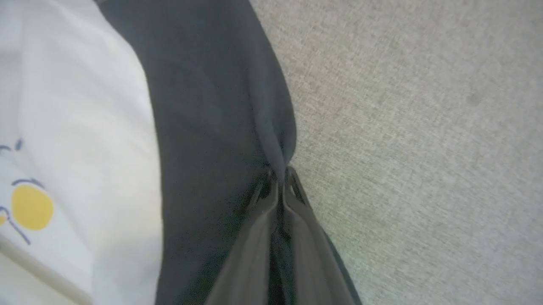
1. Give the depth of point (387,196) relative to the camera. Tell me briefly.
Somewhere near 11.5 centimetres.
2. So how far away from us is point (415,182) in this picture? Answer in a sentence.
I'd say 11.7 centimetres.
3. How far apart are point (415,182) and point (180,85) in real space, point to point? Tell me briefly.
Approximately 13.5 centimetres.
